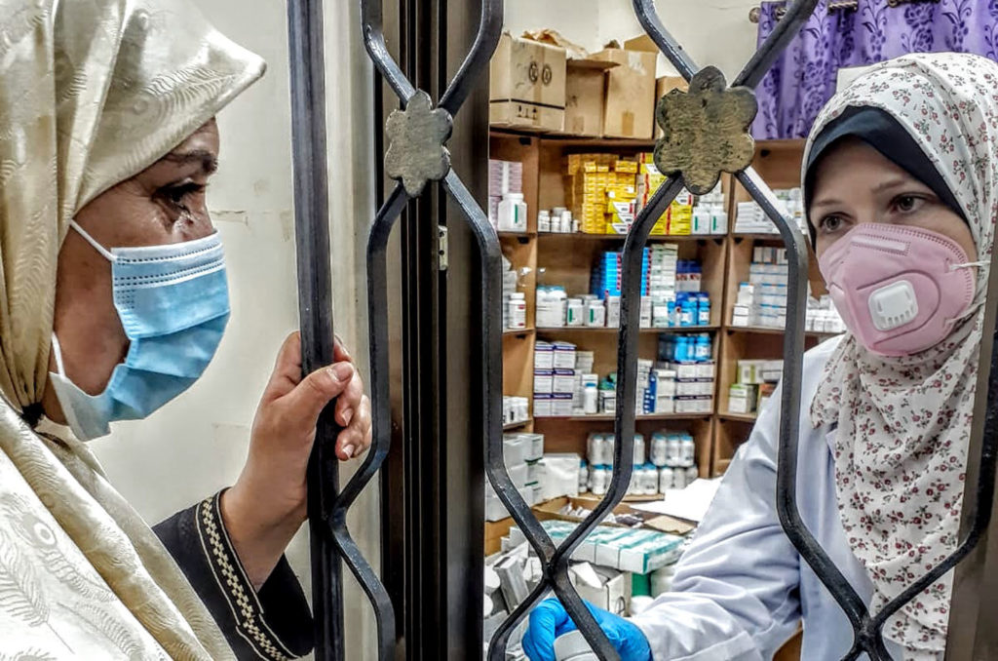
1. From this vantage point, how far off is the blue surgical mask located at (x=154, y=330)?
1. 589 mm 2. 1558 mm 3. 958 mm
1
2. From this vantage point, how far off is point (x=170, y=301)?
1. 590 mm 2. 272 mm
1
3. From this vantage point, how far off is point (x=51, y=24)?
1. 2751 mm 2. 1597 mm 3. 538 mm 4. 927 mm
3
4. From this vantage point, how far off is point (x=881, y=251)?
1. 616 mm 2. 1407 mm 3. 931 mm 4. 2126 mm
1
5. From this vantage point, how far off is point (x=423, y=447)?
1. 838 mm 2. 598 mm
2
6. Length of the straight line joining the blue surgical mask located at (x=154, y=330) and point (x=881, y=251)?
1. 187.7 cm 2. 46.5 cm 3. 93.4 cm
2
